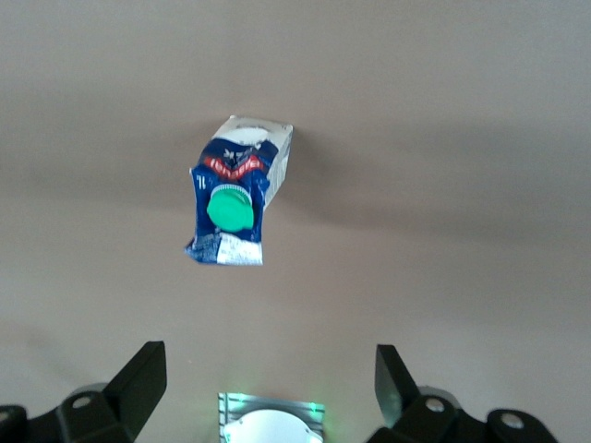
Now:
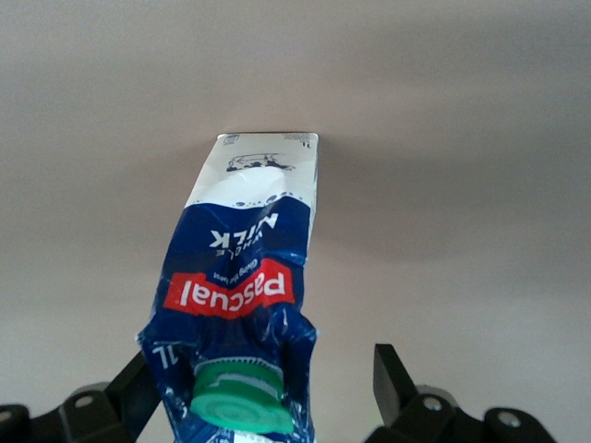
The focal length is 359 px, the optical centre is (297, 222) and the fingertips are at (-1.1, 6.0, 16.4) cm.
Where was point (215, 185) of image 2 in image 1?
[229, 132]
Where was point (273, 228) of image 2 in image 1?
[258, 150]
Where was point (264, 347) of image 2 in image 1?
[245, 188]
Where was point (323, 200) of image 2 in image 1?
[291, 172]
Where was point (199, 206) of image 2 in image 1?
[219, 139]
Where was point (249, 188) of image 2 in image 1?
[247, 136]
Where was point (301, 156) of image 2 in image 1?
[280, 131]
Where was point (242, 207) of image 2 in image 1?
[242, 144]
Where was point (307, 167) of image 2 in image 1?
[282, 136]
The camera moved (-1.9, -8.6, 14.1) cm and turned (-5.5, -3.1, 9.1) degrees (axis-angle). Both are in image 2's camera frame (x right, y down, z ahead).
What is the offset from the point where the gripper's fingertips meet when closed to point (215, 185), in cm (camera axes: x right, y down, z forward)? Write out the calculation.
In image 1: (229, 132)
Lens distortion: small
Without the rotation = (229, 132) rotated by (5.5, 3.1, -9.1) degrees = (231, 106)
Parallax in y = 106 − 185 = -79 px
Pixels from centre = 106 − 222 = -116 px
Depth = (focal length × move down − pixels from centre × move ahead) ÷ parallax = (359 × (-8.6) − (-116) × 14.1) ÷ (-79) = (-3087.4 − (-1635.6)) ÷ (-79) = -1451.8 ÷ (-79) = 18.4 cm
Right of the camera = (x − centre x) × depth ÷ focal length = (215 − 297) × 18.4 ÷ 359 = -4.2 cm
Down from the camera = (y − centre y) × depth ÷ focal length = (185 − 222) × 18.4 ÷ 359 = -1.9 cm
Offset = (right, down, depth) − fingertips = (-4.2, -1.9, 18.4) − (-1.1, 6.0, 16.4) = (-3.1, -7.9, 2.0) cm
Would the fingertips close on that exact spot? no
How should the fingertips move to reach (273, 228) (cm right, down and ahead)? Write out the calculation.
In image 1: (258, 150)
Lens distortion: small
Without the rotation = (258, 150) rotated by (5.5, 3.1, -9.1) degrees = (263, 120)
Parallax in y = 120 − 228 = -108 px
Pixels from centre = 120 − 222 = -102 px
Depth = (focal length × move down − pixels from centre × move ahead) ÷ parallax = (359 × (-8.6) − (-102) × 14.1) ÷ (-108) = (-3087.4 − (-1438.2)) ÷ (-108) = -1649.2 ÷ (-108) = 15.3 cm
Right of the camera = (x − centre x) × depth ÷ focal length = (273 − 297) × 15.3 ÷ 359 = -1.0 cm
Down from the camera = (y − centre y) × depth ÷ focal length = (228 − 222) × 15.3 ÷ 359 = 0.3 cm
Offset = (right, down, depth) − fingertips = (-1.0, 0.3, 15.3) − (-1.1, 6.0, 16.4) = (0.1, -5.7, -1.1) cm
Would the fingertips close on that exact spot? no
